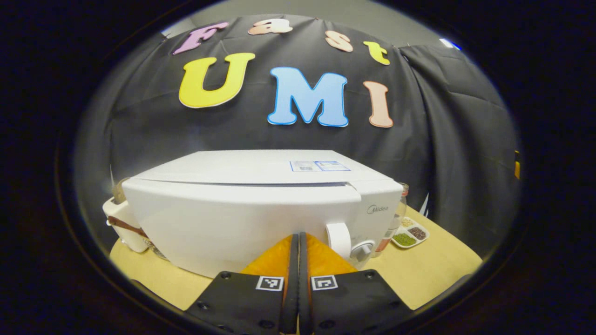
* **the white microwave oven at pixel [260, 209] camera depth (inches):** 5.2
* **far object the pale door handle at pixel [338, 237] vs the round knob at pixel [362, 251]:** round knob
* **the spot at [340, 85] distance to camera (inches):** 23.2
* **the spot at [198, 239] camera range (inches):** 5.4
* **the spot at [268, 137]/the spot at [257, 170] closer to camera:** spot at [257, 170]
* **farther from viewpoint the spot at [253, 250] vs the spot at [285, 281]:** spot at [253, 250]
